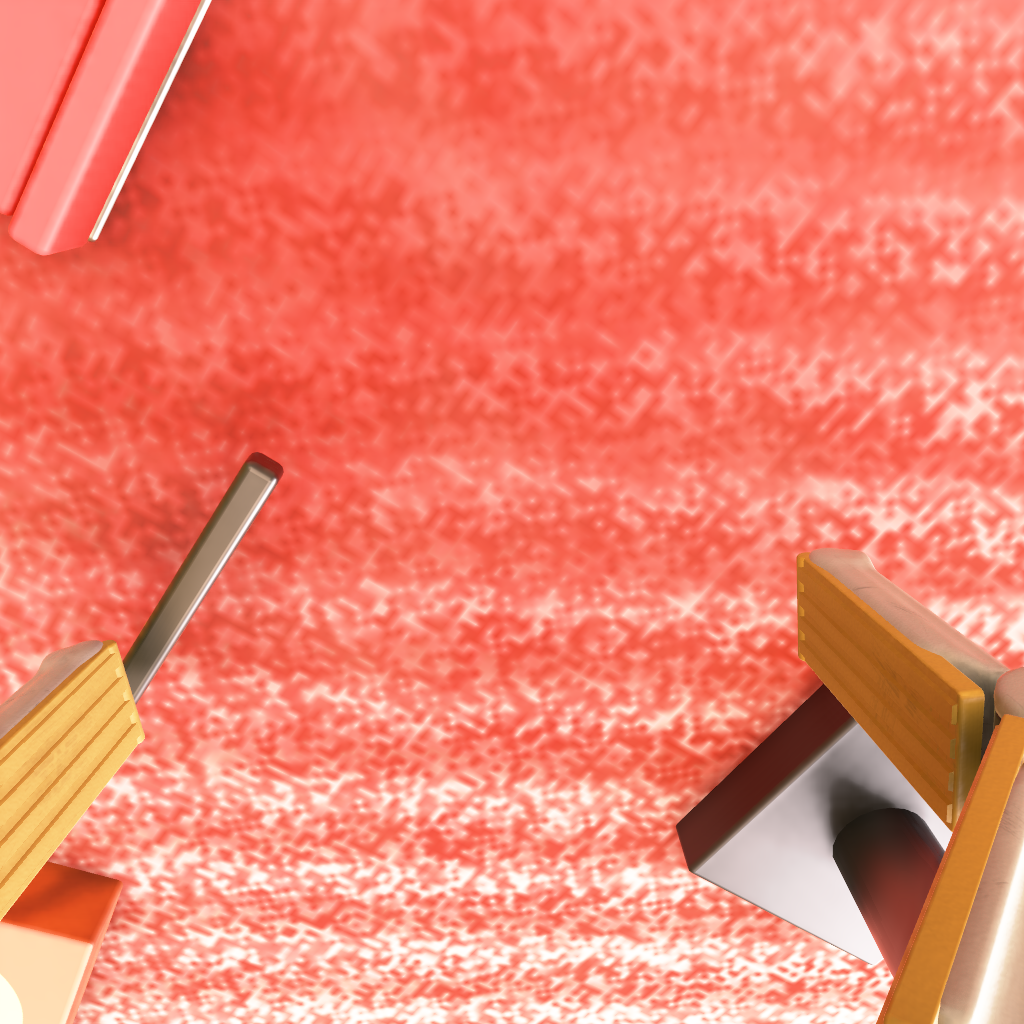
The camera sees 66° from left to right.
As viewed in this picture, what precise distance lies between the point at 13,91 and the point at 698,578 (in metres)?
0.177

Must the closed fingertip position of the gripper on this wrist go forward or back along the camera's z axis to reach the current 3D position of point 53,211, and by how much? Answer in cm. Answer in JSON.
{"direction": "back", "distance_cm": 2.7}

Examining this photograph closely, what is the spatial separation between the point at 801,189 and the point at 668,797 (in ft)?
0.564

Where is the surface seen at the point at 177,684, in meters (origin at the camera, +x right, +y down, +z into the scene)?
(-0.091, 0.047, 0.214)

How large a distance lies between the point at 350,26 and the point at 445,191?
1.34 inches

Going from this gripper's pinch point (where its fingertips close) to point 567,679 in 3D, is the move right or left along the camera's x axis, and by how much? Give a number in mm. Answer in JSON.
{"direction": "right", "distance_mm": 26}

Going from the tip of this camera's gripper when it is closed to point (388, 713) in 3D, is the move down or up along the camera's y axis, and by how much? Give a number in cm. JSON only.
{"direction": "down", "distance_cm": 2.8}

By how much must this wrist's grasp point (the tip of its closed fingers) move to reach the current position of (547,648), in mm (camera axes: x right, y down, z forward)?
(20, 8, 44)

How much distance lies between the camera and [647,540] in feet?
0.660

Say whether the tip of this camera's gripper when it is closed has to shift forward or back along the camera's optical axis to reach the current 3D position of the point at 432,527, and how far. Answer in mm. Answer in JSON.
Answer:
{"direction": "forward", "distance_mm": 27}

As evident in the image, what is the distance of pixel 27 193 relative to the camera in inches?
5.56

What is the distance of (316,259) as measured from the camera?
16.9cm

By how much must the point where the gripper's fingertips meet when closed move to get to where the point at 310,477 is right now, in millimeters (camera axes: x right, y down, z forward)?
(-38, -37, 20)

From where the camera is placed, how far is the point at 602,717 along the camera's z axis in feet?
0.737

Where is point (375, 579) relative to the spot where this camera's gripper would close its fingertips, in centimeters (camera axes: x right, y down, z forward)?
(-2.5, -1.1, 3.3)

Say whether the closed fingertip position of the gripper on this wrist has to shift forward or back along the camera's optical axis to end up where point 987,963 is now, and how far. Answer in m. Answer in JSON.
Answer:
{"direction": "back", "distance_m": 0.099}

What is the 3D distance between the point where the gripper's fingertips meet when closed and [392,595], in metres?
0.041

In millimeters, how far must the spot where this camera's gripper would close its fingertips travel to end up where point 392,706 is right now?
61

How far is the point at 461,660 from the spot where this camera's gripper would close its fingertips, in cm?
4.6

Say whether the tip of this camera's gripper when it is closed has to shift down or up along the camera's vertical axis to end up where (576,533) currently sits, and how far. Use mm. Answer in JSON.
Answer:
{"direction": "up", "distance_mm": 23}
